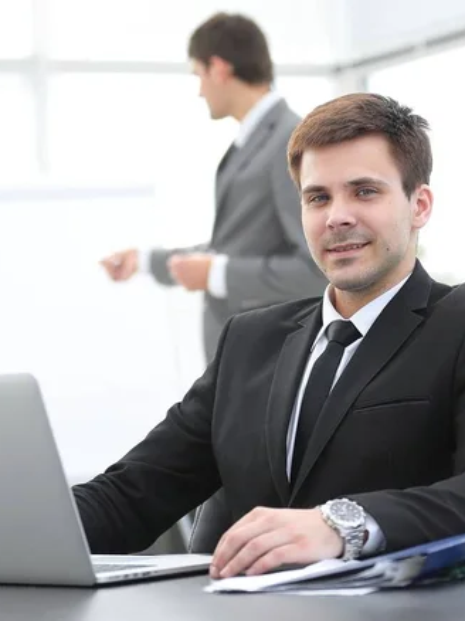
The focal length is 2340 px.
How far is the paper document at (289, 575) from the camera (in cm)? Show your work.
Edge pixels: (207, 591), (369, 561)
Real size ≈ 16.7 cm
Size in the image = sqrt((369 - 207)^2 + (591 - 561)^2) = 165 px
Depth = focal length * real size / size in the image = 2340 * 16.7 / 165 = 236.8 cm
